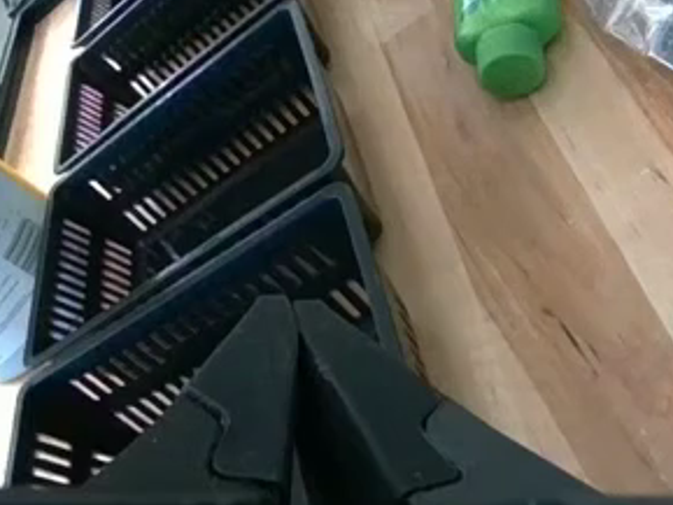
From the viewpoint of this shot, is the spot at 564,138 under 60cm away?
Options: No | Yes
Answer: Yes
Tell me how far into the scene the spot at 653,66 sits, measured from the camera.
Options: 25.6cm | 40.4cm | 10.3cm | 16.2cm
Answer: 25.6cm
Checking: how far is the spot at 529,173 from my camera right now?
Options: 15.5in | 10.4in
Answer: 10.4in
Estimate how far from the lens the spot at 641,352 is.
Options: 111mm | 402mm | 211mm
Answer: 211mm
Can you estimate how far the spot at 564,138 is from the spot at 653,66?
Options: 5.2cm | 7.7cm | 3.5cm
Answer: 3.5cm
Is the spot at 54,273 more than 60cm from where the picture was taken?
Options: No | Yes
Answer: No
